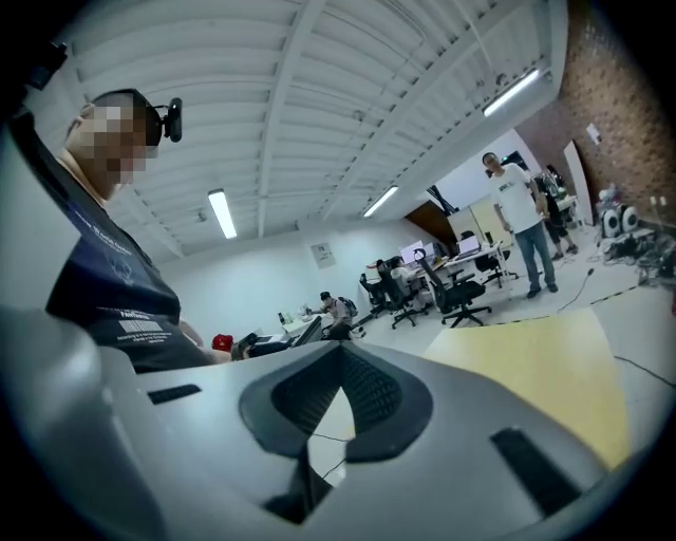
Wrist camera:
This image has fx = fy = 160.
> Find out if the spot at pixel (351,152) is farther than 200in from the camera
No.
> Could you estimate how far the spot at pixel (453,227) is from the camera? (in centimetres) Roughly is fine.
481cm.
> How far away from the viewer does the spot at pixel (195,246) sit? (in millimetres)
2623mm.
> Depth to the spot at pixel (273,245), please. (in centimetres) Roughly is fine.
341cm.
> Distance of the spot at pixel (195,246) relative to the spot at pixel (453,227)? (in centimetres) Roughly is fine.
730cm.
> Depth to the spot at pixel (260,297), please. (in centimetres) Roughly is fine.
299cm.
